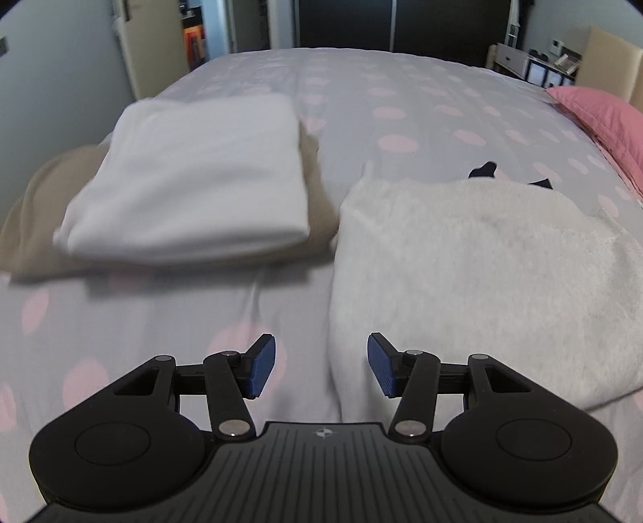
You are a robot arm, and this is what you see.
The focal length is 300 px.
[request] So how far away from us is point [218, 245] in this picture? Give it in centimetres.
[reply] Point [218, 245] is at a depth of 23 cm.
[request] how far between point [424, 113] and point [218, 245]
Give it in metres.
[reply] The estimated distance from point [218, 245] to point [424, 113] is 0.54 m.
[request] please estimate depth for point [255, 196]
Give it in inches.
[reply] In this image, the depth of point [255, 196] is roughly 9 in.
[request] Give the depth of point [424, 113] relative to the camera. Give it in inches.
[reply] The distance between the lens and point [424, 113] is 22 in.
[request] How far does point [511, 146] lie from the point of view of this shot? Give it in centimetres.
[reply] From where the picture was taken, point [511, 146] is about 49 cm away.
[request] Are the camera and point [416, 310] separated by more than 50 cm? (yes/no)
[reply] no
